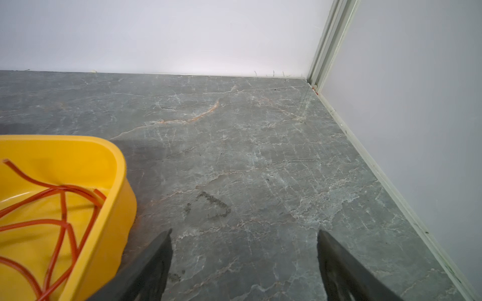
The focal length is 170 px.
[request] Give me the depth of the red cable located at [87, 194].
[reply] I'd estimate 176 millimetres.
